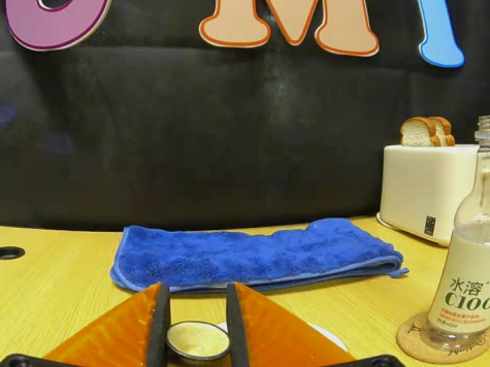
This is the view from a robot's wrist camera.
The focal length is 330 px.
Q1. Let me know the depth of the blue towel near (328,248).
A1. 342 mm

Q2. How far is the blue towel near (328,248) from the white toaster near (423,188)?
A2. 214 mm

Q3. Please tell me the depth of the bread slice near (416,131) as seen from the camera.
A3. 460 mm

